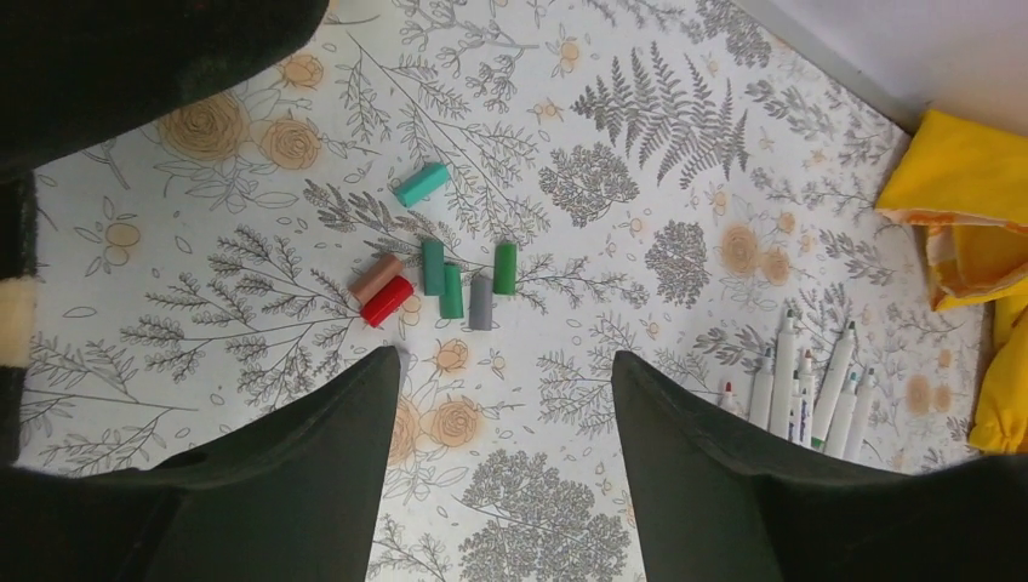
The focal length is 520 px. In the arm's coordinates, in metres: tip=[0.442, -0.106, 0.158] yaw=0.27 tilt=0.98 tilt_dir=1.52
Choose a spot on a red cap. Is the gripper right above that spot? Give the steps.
Red cap: pixel (398, 290)
Spot straight below the gripper: (395, 338)
Error right in the image ≈ -0.001 m
Error up in the image ≈ 0.026 m
Image right, in the arm's axes = (cos(yaw), sin(yaw)) = (cos(0.27), sin(0.27)) = (0.964, 0.267)
Image up, in the arm's axes = (-sin(yaw), cos(yaw)) = (-0.267, 0.964)
Move = error right × image right + error up × image up = -0.001 × (0.964, 0.267) + 0.026 × (-0.267, 0.964) = (-0.008, 0.025) m
Goal = tip + move = (0.442, -0.106) + (-0.008, 0.025) = (0.434, -0.081) m
Length of the move = √((-0.008)² + 0.025²) = 0.026 m
Lined up (within 0.02 m)? 0.026 ≥ 0.02, so no
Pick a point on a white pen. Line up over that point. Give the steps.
White pen: pixel (847, 342)
Spot straight below the gripper: (395, 338)
Error right in the image ≈ 0.375 m
Error up in the image ≈ -0.008 m
Image right, in the arm's axes = (cos(yaw), sin(yaw)) = (cos(0.27), sin(0.27)) = (0.964, 0.267)
Image up, in the arm's axes = (-sin(yaw), cos(yaw)) = (-0.267, 0.964)
Move = error right × image right + error up × image up = 0.375 × (0.964, 0.267) + (-0.008) × (-0.267, 0.964) = (0.364, 0.092) m
Goal = tip + move = (0.442, -0.106) + (0.364, 0.092) = (0.806, -0.014) m
Length of the move = √(0.364² + 0.092²) = 0.375 m
Lined up before moving (within 0.02 m)? 0.375 ≥ 0.02, so no
